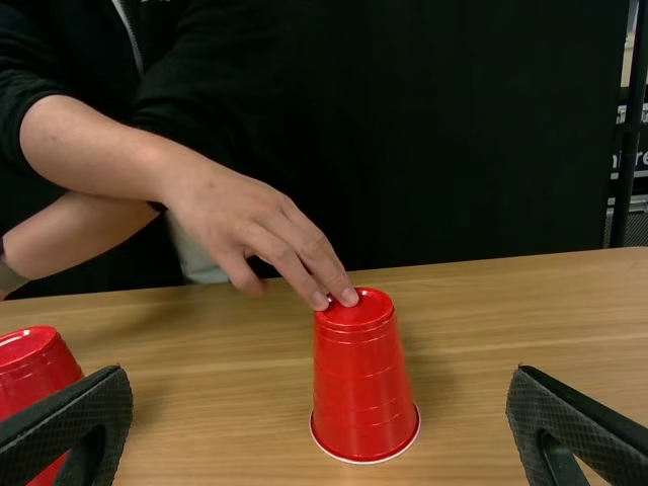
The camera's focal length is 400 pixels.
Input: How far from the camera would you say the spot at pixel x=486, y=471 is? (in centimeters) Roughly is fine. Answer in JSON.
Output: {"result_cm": 28}
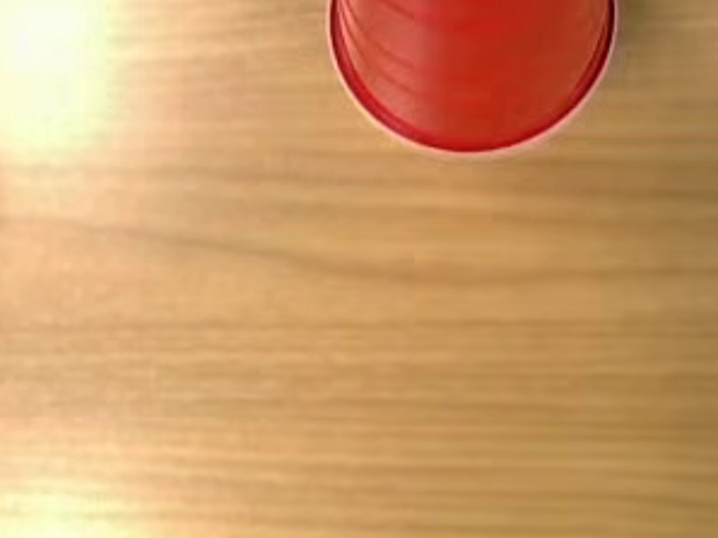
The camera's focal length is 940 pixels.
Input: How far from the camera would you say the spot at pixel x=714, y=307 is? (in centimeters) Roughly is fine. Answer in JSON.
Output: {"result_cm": 30}
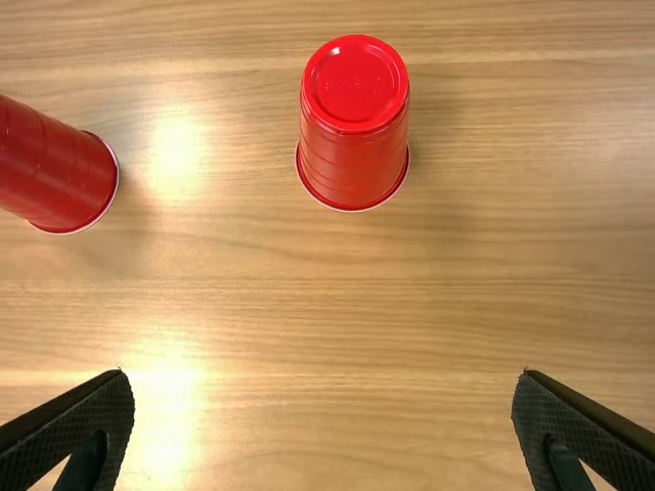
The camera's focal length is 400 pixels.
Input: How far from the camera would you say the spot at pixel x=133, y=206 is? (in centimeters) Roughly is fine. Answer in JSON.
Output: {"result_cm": 34}
